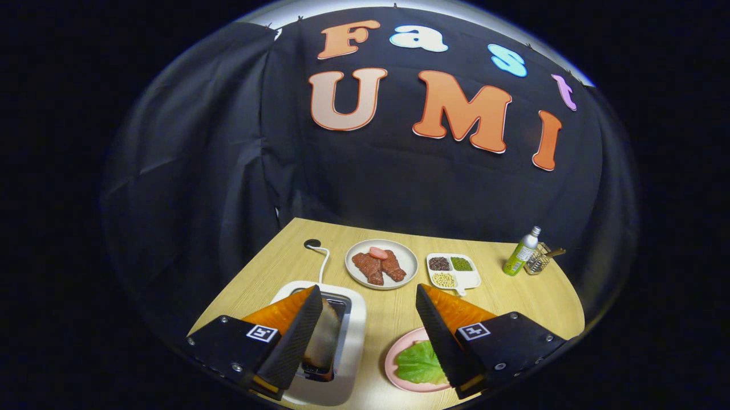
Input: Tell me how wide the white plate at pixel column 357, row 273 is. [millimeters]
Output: I'd say 195 mm.
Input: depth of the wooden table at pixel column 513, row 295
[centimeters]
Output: The camera is 36.0 cm from the wooden table at pixel column 513, row 295.
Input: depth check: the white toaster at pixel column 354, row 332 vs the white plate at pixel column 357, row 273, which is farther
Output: The white plate.
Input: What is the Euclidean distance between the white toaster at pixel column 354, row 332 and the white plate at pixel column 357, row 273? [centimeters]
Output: Best guess: 28.8 cm.
